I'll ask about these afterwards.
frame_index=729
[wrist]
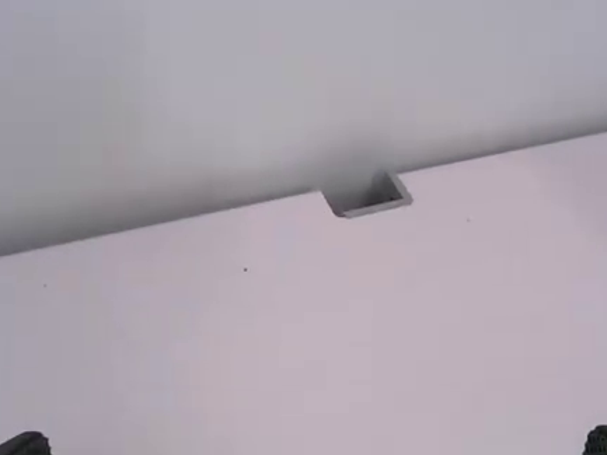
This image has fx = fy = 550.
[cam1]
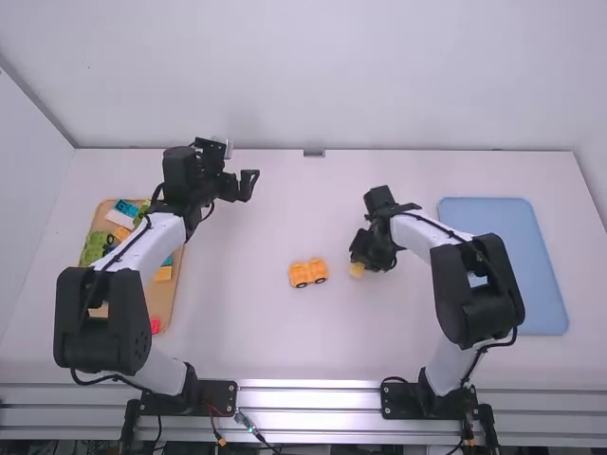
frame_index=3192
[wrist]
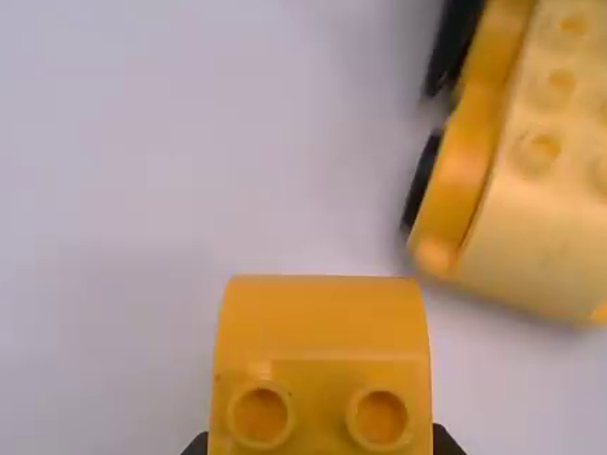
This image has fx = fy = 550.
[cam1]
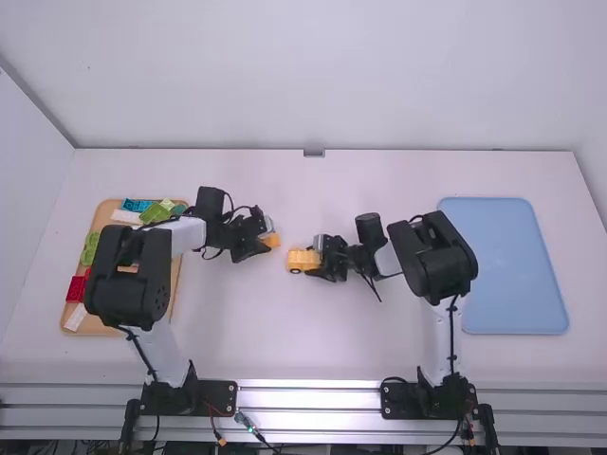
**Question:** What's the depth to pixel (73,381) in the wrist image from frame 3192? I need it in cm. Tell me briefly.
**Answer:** 13.8 cm, roughly.

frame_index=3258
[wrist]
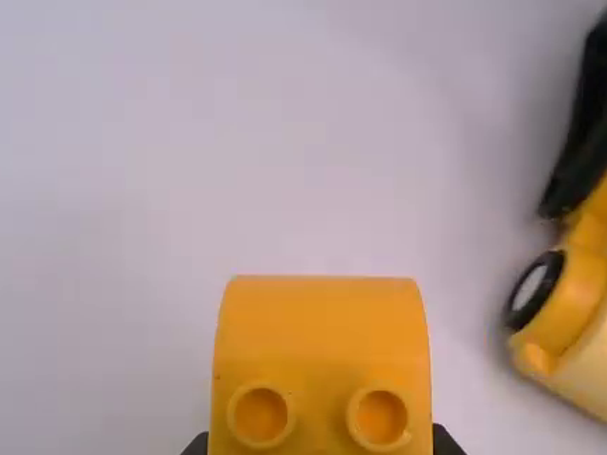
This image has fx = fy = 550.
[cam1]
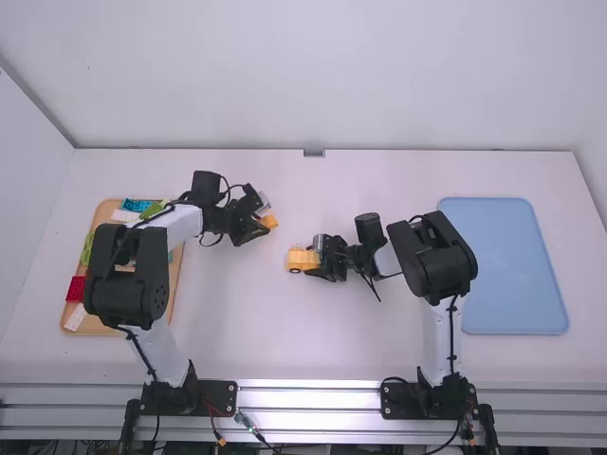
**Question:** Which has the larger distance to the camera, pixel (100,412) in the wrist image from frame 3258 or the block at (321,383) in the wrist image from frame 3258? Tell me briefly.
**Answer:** Pixel (100,412) in the wrist image from frame 3258, I'd say.

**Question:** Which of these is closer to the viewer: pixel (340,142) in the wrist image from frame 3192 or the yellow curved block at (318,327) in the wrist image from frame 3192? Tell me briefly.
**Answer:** Should be the yellow curved block at (318,327) in the wrist image from frame 3192.

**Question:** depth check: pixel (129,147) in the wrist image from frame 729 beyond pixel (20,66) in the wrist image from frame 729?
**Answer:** yes

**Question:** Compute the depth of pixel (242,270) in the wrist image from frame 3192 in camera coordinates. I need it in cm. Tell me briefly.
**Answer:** The depth is 14.8 cm.

